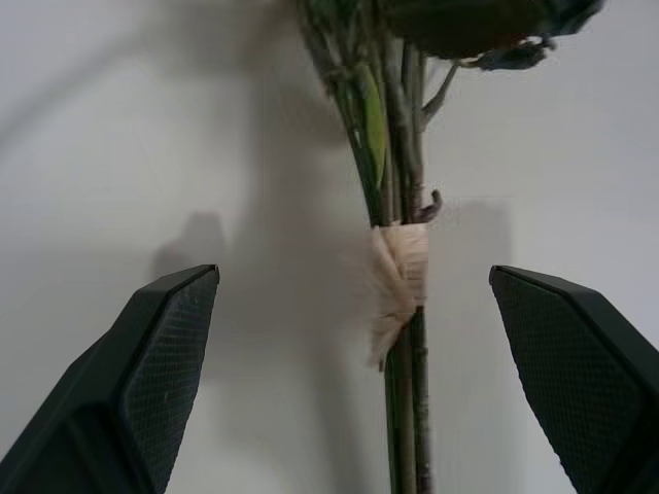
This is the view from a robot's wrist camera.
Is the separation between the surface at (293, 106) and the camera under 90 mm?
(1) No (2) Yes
(1) No
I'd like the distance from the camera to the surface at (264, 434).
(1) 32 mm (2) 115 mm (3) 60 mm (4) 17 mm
(2) 115 mm
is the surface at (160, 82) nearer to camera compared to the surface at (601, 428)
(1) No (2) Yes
(1) No
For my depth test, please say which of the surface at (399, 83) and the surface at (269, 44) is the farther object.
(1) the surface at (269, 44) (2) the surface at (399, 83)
(1) the surface at (269, 44)
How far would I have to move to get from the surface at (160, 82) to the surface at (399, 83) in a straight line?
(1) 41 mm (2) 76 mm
(2) 76 mm
